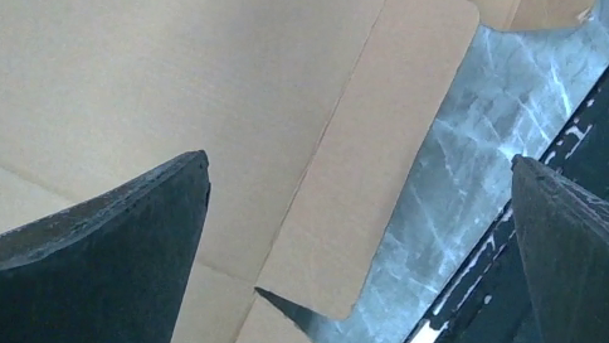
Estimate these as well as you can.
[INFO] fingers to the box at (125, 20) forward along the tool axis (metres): 0.13
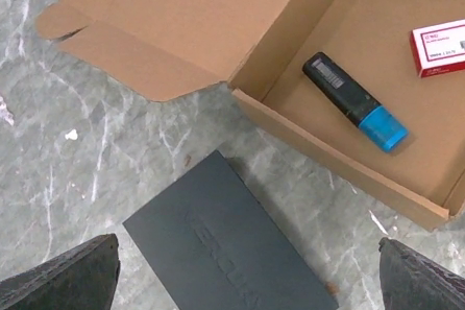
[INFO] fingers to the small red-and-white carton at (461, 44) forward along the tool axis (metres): 0.25
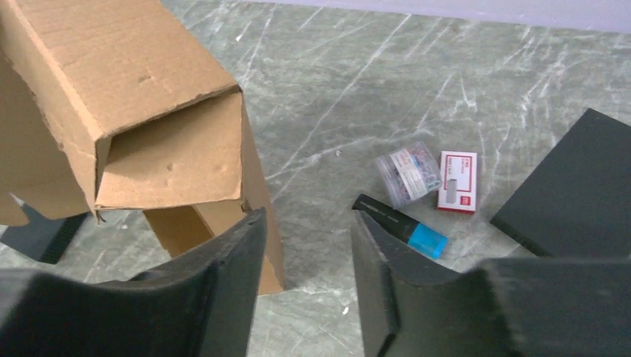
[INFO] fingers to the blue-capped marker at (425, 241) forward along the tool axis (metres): 0.08
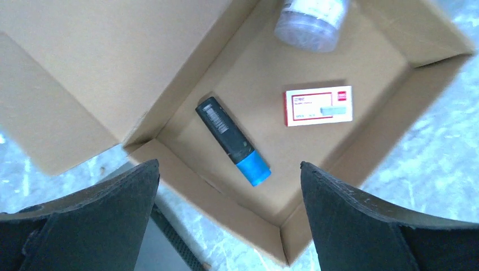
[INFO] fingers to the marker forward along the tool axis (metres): 0.07
